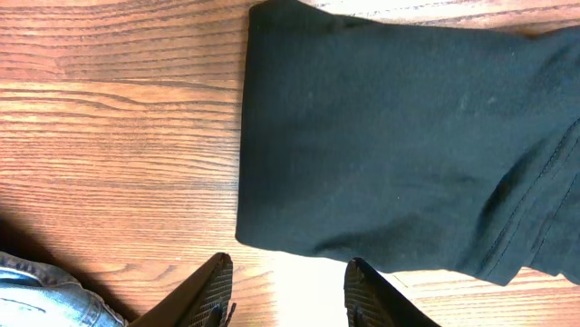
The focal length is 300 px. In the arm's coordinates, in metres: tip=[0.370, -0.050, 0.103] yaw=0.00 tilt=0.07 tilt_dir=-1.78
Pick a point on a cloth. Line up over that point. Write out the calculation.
Cloth: at (410, 159)
Going straight down, the gripper lands at: (292, 133)
Offset right in the image ≈ 0.078 m
Offset up in the image ≈ -0.017 m
Image right, in the arm's axes = (cos(yaw), sin(yaw)) = (cos(0.00), sin(0.00)) = (1.000, 0.000)
Image up, in the arm's axes = (-sin(yaw), cos(yaw)) = (0.000, 1.000)
Move = offset right · image right + offset up · image up = 0.078 · (1.000, 0.000) + (-0.017) · (0.000, 1.000) = (0.078, -0.017) m
New position = tip + move = (0.370, -0.050) + (0.078, -0.017) = (0.448, -0.067) m
Distance to move = √(0.078² + (-0.017)²) = 0.080 m
Lined up already (within 0.02 m)? 0.080 ≥ 0.02, so no
